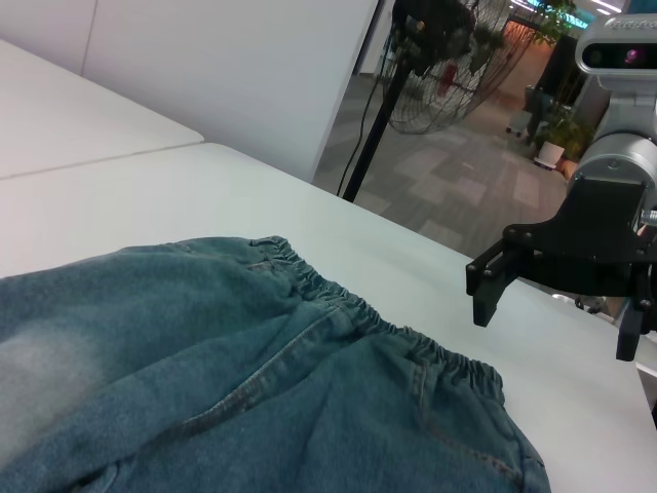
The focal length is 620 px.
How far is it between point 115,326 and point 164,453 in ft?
0.272

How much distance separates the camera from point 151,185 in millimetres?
633

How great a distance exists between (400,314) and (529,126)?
18.237 feet

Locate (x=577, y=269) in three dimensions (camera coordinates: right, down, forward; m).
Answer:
(0.167, 0.013, 0.413)

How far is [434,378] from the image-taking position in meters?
0.425

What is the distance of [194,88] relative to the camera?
0.896 metres

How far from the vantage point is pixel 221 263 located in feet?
1.424

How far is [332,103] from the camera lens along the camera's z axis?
2.786ft

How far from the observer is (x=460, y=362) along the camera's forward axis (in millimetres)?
455

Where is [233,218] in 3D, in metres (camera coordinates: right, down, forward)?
(-0.089, -0.033, 0.631)

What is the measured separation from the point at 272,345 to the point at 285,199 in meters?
0.371

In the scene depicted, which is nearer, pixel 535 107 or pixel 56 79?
pixel 56 79

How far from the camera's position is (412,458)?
34.6 cm

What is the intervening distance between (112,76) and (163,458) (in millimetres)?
762

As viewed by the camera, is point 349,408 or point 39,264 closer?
point 349,408

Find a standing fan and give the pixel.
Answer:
[430,50]

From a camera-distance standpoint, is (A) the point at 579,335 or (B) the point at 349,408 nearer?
(B) the point at 349,408

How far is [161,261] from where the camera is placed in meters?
0.403

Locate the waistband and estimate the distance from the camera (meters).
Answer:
(349, 303), 0.471 meters
